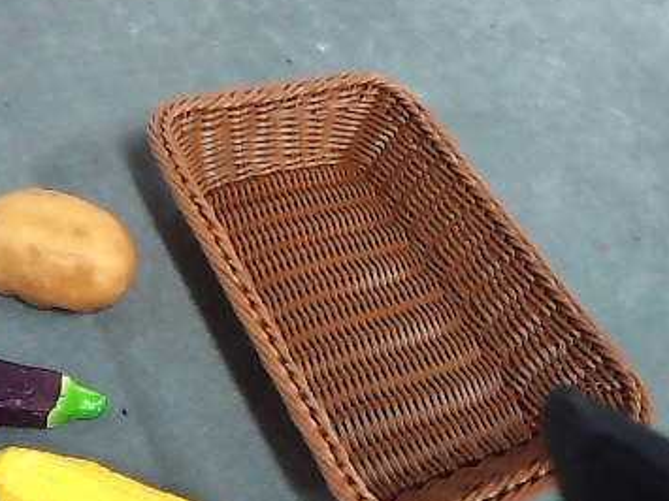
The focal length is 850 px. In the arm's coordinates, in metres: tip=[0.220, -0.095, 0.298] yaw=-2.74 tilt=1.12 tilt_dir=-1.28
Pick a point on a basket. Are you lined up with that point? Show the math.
Basket: pixel (391, 289)
Spot straight below the gripper: below the picture
Offset right in the picture ≈ 0.145 m
Offset up in the picture ≈ 0.275 m
Picture right, in the arm's axes = (cos(yaw), sin(yaw)) = (cos(-2.74), sin(-2.74)) = (-0.920, -0.391)
Picture up, in the arm's axes = (-sin(yaw), cos(yaw)) = (0.391, -0.920)
Move = offset right × picture right + offset up × picture up = 0.145 × (-0.920, -0.391) + 0.275 × (0.391, -0.920) = (-0.026, -0.310) m
New position = tip + move = (0.220, -0.095) + (-0.026, -0.310) = (0.194, -0.405) m
Distance to move = √((-0.026)² + (-0.310)²) = 0.311 m
Lined up (within 0.02 m)? 0.311 ≥ 0.02, so no
